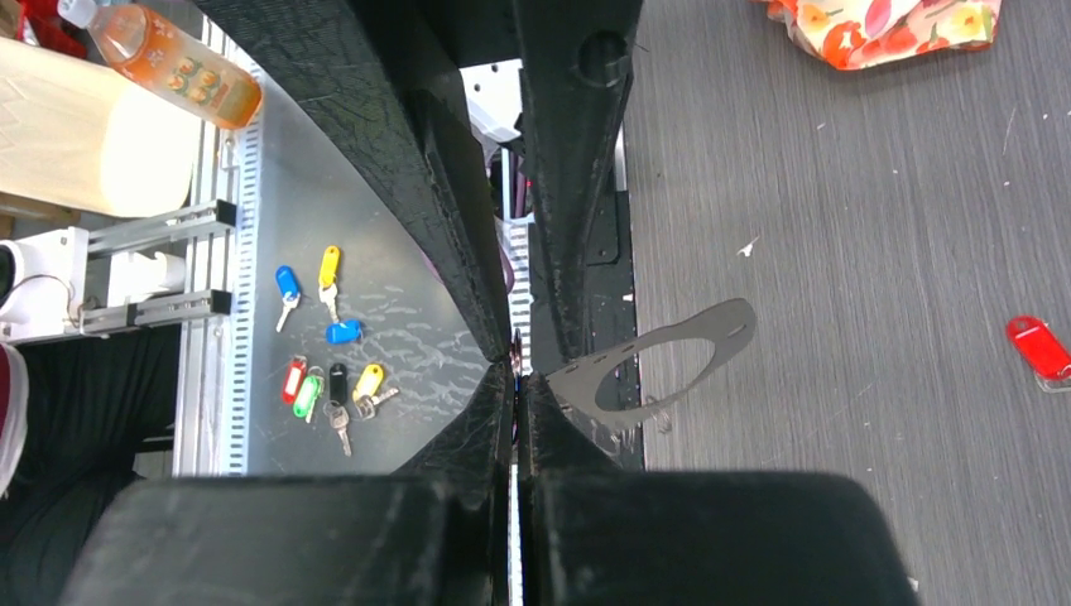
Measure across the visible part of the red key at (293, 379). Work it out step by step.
Real size ≈ 5.5 cm
Edge pixels: (284, 401), (303, 357)
Size in pixels = √((303 − 284)² + (401 − 357)²) = 48 px
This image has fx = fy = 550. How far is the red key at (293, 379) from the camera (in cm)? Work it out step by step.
Distance from the camera = focal length × real size ÷ size in pixels = 550 × 5.5 ÷ 48 = 63.0 cm
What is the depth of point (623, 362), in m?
0.497
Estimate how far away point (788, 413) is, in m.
0.443
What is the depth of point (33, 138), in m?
1.325
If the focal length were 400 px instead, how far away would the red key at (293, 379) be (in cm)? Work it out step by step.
Distance from the camera = focal length × real size ÷ size in pixels = 400 × 5.5 ÷ 48 = 45.8 cm
